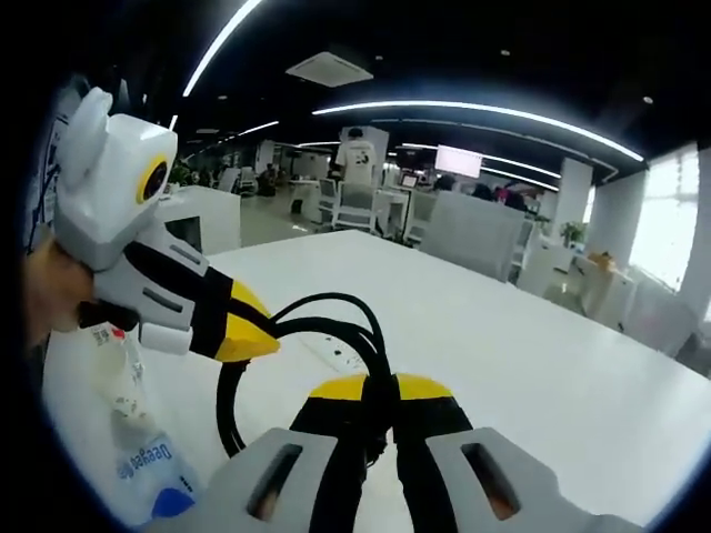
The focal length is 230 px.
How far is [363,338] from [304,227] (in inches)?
150.51

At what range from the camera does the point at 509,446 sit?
0.148 feet

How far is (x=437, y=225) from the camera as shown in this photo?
1132 millimetres

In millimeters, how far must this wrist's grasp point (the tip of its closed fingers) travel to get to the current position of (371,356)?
16

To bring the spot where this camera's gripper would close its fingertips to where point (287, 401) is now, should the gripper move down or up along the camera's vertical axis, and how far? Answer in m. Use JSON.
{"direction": "down", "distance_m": 0.098}

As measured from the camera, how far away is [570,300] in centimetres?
279.7

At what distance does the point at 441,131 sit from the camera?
4.422 meters

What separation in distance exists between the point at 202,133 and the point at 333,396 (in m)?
6.331

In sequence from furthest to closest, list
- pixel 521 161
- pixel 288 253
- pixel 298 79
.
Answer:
pixel 521 161
pixel 298 79
pixel 288 253

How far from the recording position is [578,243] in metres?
2.148

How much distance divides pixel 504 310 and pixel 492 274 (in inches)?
20.24

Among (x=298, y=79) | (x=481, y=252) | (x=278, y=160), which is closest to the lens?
(x=481, y=252)

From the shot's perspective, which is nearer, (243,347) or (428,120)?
(243,347)

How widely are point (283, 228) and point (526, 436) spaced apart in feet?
12.452

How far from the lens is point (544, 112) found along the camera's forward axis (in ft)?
7.434

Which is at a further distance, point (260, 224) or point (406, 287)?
point (260, 224)

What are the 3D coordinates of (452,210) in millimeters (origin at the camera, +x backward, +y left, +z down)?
(-1096, -372, -299)

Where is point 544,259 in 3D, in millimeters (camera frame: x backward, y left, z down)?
(-2258, -1961, -139)

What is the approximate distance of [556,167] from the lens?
380.1 cm

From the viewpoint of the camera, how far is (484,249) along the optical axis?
3.322 ft

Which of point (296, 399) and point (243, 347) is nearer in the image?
point (243, 347)

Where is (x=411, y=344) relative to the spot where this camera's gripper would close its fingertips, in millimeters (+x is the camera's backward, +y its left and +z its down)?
(-244, -45, 65)

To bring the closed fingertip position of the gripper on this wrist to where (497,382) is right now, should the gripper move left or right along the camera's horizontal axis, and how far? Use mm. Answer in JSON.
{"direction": "right", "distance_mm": 174}

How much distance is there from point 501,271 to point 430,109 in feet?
14.084

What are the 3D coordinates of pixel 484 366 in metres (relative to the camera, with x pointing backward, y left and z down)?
(-0.335, -0.176, 0.157)

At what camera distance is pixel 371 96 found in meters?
3.453

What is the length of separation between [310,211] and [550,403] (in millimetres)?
4570
